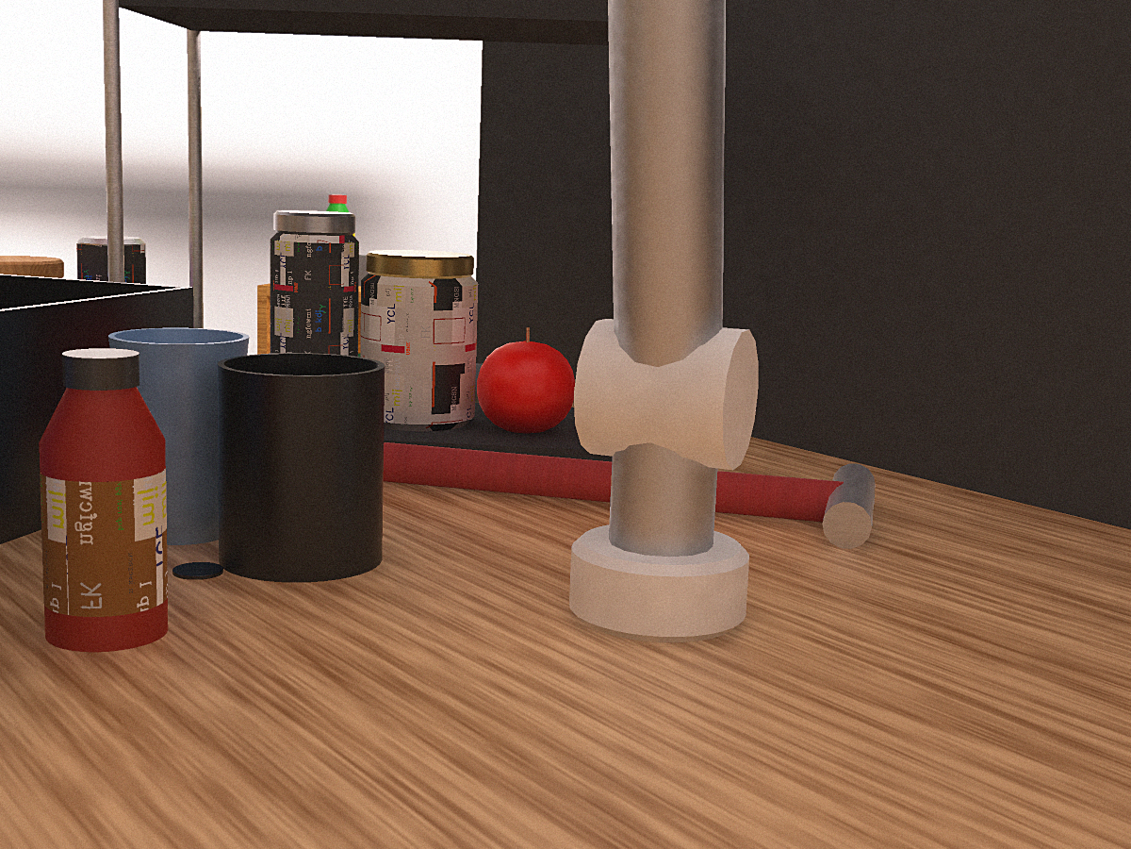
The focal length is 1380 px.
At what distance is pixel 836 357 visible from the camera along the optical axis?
1010 millimetres

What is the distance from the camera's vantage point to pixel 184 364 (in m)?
0.696

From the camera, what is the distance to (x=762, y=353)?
107.0 cm

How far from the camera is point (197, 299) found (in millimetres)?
1085

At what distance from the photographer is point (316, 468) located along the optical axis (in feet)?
2.157

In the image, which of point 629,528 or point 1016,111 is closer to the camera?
point 629,528

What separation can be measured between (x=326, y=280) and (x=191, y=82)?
219 millimetres

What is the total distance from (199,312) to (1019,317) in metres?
0.615

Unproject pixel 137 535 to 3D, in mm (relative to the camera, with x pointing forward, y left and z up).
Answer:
(562, 175, -45)

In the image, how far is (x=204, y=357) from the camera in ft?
2.296

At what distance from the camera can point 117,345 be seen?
70.2 cm

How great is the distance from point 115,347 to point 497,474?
249mm

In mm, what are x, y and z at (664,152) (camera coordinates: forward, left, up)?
(558, -40, 110)

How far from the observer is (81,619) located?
559 millimetres

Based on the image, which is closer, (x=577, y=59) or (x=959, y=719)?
(x=959, y=719)

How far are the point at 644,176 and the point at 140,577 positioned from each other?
0.264 m

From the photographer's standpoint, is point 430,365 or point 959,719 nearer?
point 959,719
